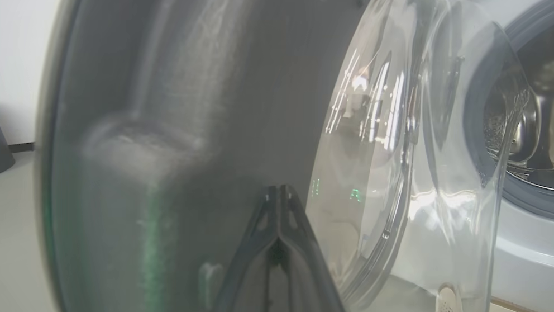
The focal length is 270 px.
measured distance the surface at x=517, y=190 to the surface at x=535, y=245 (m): 0.090
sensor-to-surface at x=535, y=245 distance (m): 0.398
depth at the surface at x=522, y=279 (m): 0.425
